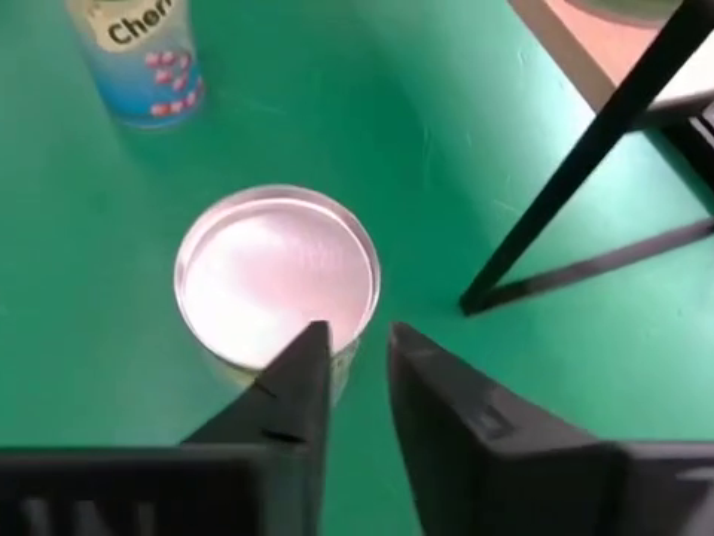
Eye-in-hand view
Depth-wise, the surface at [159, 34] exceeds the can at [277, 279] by 10 cm.
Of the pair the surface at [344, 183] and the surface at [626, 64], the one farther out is the surface at [344, 183].
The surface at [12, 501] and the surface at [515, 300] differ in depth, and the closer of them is the surface at [12, 501].
